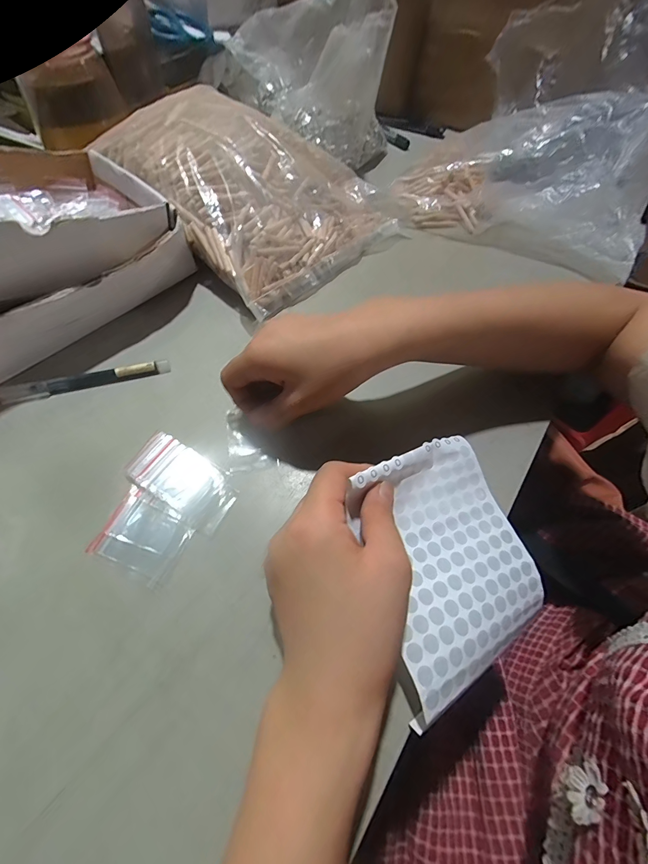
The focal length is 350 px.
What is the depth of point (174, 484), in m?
0.268
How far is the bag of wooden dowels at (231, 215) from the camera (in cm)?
41.4
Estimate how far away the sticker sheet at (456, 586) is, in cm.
23.9
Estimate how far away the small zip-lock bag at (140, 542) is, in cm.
25.2
